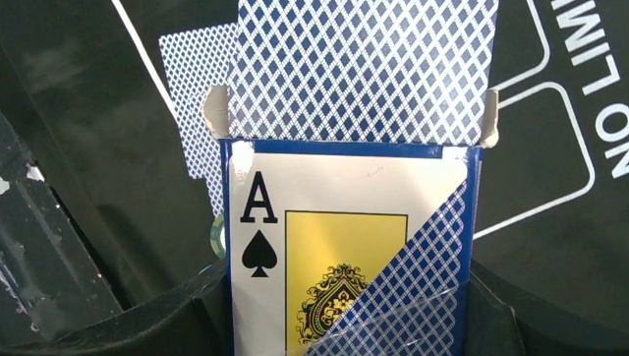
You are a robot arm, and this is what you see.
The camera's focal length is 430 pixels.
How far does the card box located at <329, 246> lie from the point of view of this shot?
10.9 cm
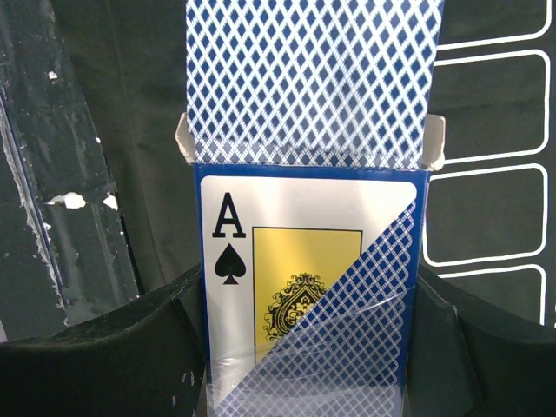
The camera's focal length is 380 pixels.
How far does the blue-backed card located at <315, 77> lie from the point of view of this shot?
9.6 cm
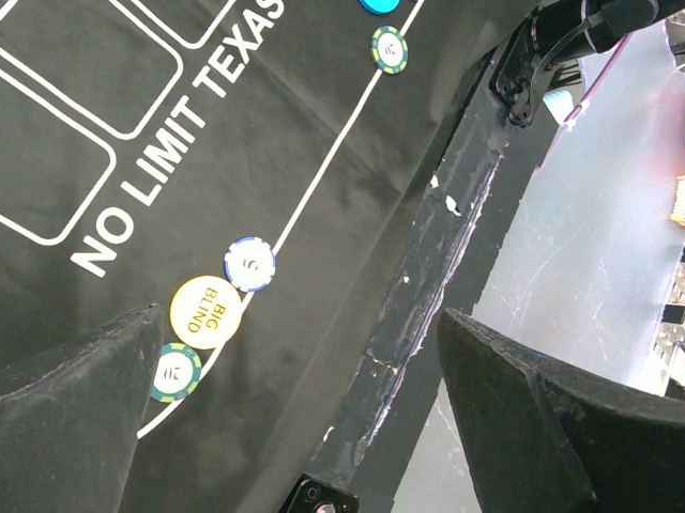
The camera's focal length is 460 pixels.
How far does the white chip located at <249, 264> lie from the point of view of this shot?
33.4 cm
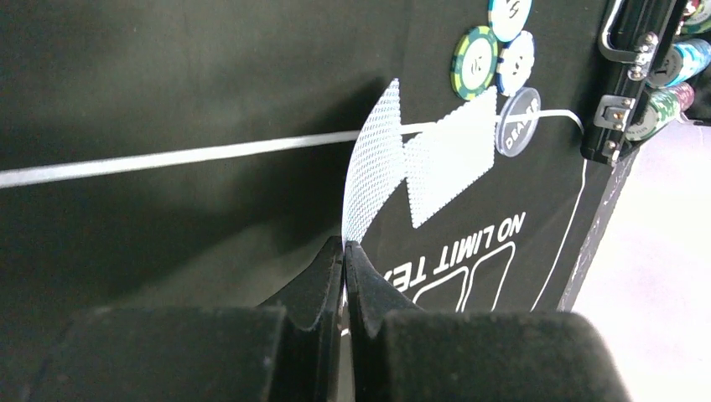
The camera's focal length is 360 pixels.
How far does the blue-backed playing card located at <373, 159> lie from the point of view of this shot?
17.2 cm
